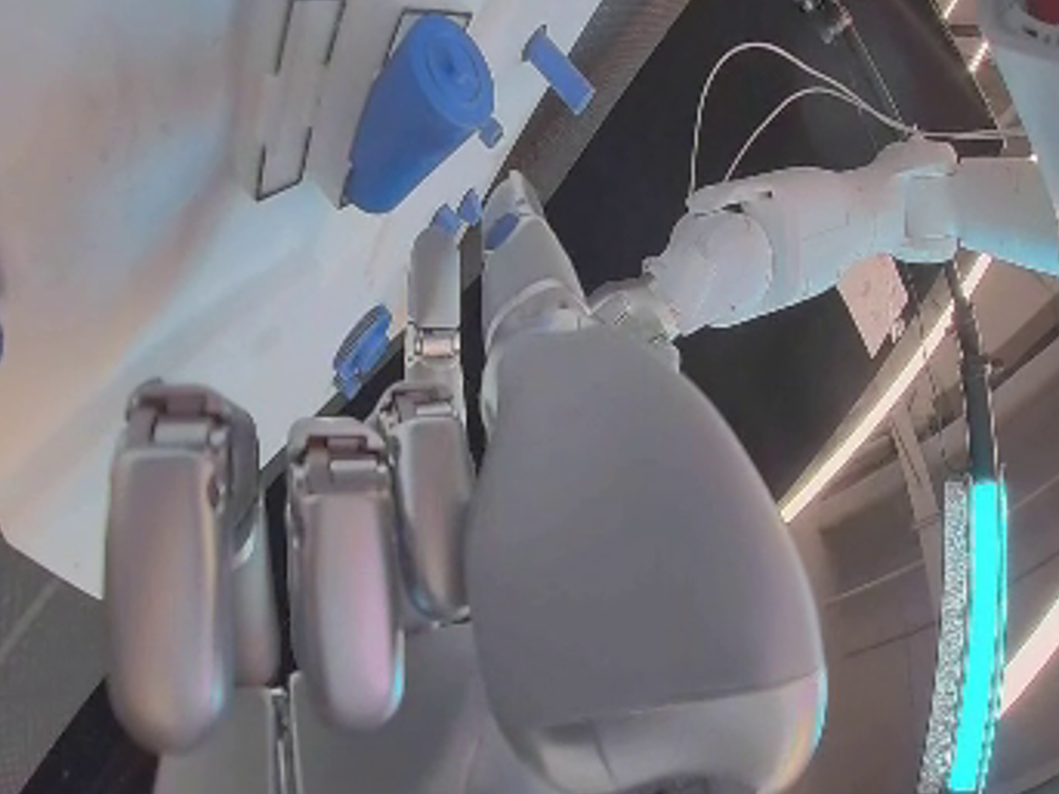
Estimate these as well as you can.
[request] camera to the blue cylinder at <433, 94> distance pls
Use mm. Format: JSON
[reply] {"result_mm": 106}
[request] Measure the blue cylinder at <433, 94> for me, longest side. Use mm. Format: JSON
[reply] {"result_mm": 60}
